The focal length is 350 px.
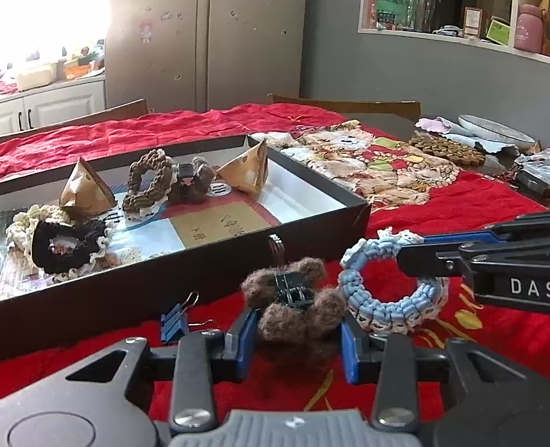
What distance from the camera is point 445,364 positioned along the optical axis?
82 mm

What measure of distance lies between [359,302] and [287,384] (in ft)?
0.203

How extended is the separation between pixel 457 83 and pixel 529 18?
0.338m

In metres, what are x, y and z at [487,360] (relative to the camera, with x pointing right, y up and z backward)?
(0.056, -0.037, -0.075)

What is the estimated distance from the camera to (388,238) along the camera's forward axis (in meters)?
0.200

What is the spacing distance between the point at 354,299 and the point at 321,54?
5.201 feet

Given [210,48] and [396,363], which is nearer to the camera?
[396,363]

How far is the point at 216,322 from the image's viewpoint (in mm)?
197

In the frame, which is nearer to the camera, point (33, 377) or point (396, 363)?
point (396, 363)

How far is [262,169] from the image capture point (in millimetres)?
336

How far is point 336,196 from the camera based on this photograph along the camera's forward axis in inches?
11.22

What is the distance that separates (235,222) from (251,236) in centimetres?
8.9

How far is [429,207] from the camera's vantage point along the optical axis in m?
0.349

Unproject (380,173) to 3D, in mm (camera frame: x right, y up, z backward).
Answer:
(134, 65, -426)

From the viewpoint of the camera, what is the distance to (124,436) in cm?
5.1

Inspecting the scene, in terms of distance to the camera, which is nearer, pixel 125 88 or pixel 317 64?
pixel 125 88

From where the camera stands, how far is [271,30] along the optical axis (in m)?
1.434

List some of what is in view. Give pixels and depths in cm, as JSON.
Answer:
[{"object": "light blue crochet scrunchie", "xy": [394, 287], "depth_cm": 22.9}, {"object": "brown fuzzy hair clip", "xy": [295, 310], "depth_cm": 13.9}, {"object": "shallow black box", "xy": [113, 306], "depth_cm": 17.7}, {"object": "blue binder clip", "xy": [174, 324], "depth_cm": 18.8}]
